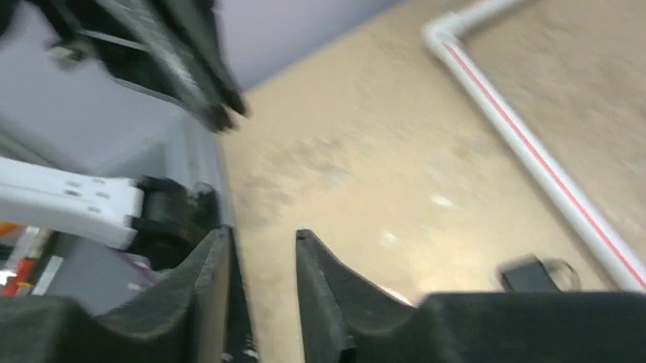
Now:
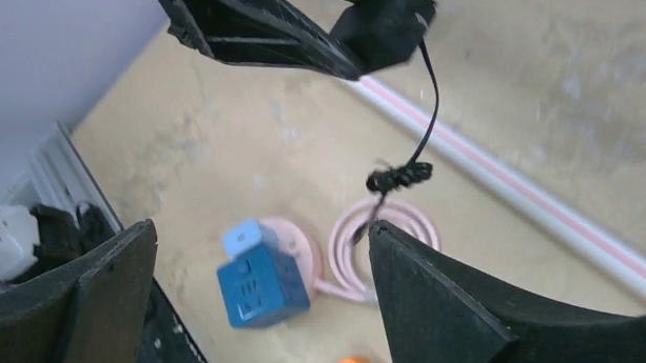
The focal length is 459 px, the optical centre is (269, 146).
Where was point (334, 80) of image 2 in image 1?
[517, 164]
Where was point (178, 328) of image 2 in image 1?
[249, 352]
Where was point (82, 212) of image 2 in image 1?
[199, 192]
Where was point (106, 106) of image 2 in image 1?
[257, 96]
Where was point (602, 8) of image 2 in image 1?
out of view
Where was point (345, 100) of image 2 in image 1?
[522, 192]
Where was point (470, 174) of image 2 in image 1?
out of view
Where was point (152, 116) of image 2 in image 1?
[299, 123]
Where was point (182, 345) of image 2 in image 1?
out of view
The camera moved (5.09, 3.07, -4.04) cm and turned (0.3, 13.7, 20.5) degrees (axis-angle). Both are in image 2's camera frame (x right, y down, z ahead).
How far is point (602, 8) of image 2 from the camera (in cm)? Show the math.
Match in image 1: out of view, so can't triangulate
Depth: about 44.3 cm
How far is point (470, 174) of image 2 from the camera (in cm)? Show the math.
Match in image 1: out of view, so can't triangulate
Depth: about 43.2 cm
